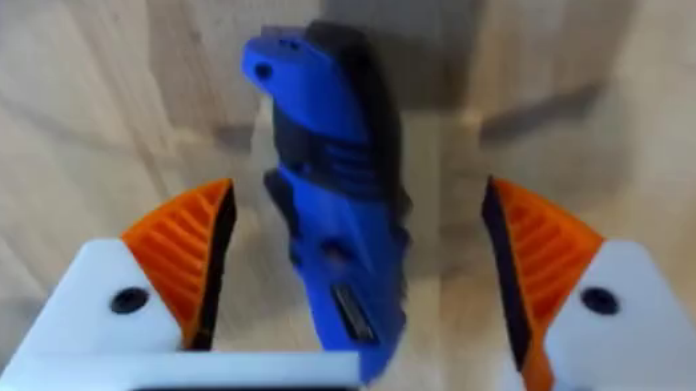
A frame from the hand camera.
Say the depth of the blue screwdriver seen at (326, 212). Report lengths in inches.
8.3 in.

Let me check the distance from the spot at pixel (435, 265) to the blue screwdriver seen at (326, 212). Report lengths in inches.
3.6 in.

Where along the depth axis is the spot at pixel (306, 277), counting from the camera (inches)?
8.9 in.

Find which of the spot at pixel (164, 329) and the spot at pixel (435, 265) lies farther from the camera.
The spot at pixel (435, 265).

